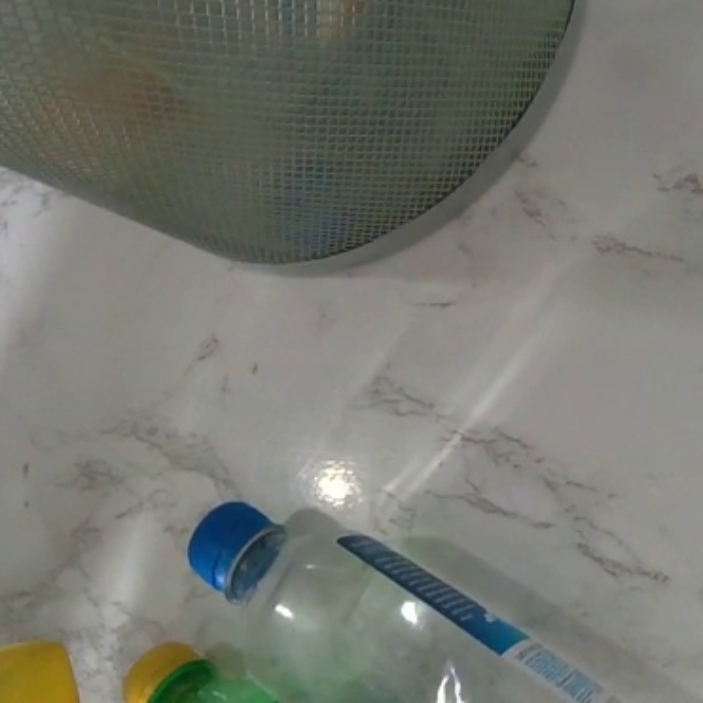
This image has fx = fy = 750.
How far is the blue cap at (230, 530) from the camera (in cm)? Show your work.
Actual size ≈ 2.8 cm
Edge pixels: (199, 572), (250, 506)
Size in pixels = √((250 − 199)² + (572 − 506)²) = 83 px
Depth = focal length × actual size / size in pixels = 750 × 2.8 / 83 = 25.3 cm
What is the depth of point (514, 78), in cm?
24.5
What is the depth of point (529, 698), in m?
0.201
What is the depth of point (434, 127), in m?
0.234
